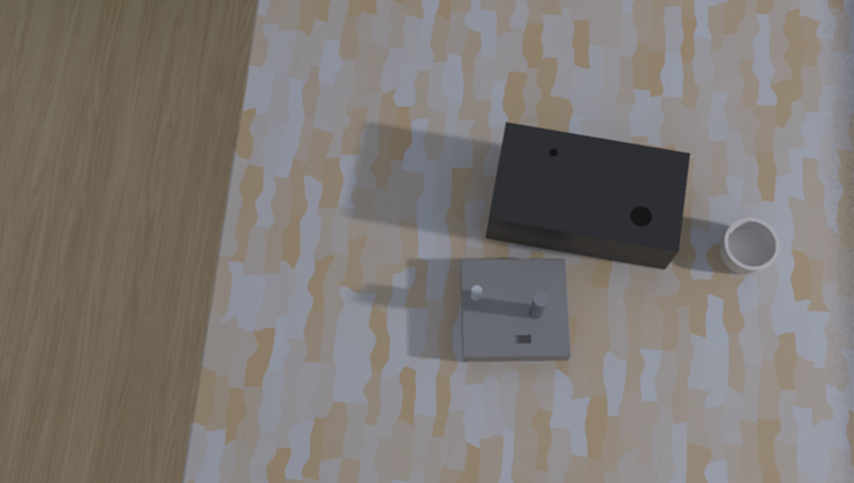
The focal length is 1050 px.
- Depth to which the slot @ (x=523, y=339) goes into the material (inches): 0.2 inches
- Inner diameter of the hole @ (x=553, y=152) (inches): 0.3 inches
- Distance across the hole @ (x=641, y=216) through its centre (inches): 0.6 inches
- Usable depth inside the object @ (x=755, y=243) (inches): 0.6 inches
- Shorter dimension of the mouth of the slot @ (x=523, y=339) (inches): 0.3 inches
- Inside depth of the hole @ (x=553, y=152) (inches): 0.5 inches
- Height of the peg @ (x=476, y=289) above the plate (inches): 0.7 inches
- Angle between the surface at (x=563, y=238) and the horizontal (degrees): 90 degrees
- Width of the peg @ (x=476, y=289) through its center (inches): 0.3 inches
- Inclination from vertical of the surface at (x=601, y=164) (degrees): 90 degrees
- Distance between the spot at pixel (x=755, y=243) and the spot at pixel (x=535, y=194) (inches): 7.2 inches
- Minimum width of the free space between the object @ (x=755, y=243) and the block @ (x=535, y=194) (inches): 1.5 inches
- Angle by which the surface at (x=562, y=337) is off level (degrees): 0 degrees
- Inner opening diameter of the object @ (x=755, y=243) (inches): 1.4 inches
